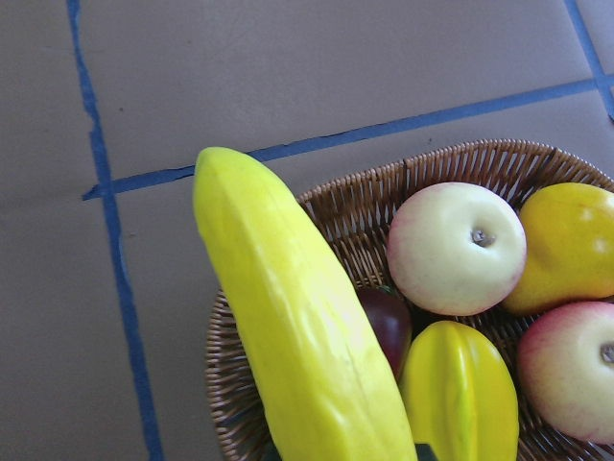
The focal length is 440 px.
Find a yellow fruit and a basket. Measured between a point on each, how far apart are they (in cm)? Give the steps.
Yellow fruit: pixel (565, 249), depth ≈ 26.3 cm
Basket: pixel (365, 191), depth ≈ 29.3 cm
Difference in the image plane ≈ 12.1 cm
Depth difference = 29.3 − 26.3 = 3.0 cm
Straight-line distance = √(difference in the image plane² + depth difference²) = √(12.1² + 3.0²) = 12.5 cm
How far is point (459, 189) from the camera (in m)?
0.26
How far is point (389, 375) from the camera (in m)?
0.14
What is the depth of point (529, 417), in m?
0.29
